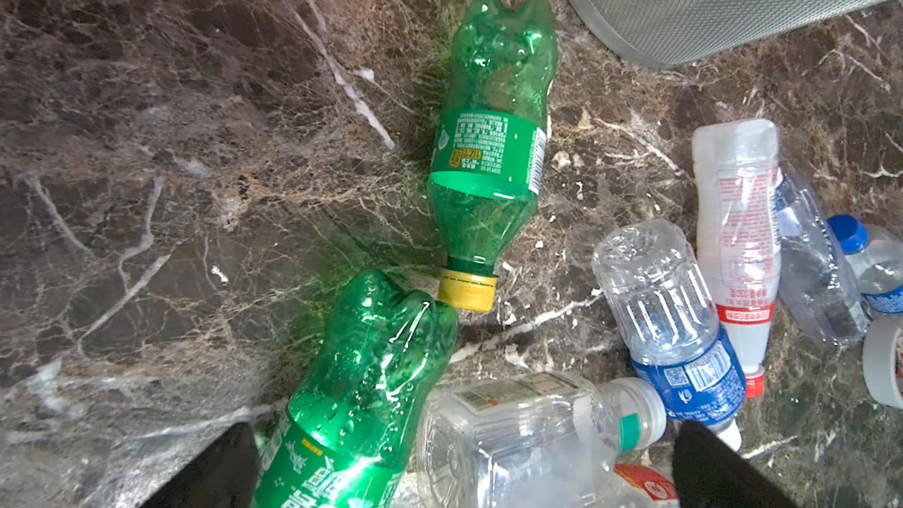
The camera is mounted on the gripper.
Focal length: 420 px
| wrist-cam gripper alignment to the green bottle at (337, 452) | Left: 5 centimeters / down: 7 centimeters |
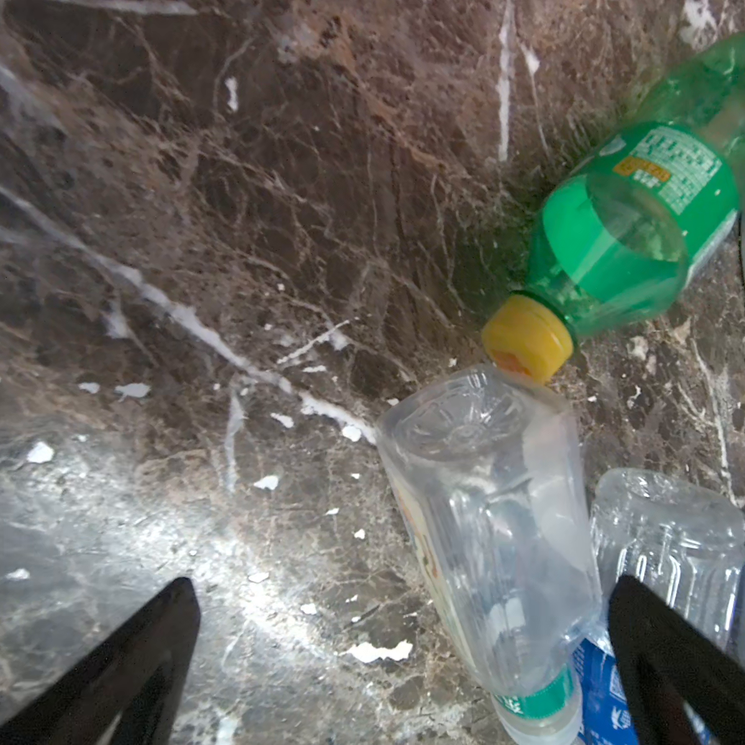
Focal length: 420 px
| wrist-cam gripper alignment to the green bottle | Right: 8 centimeters / up: 6 centimeters |
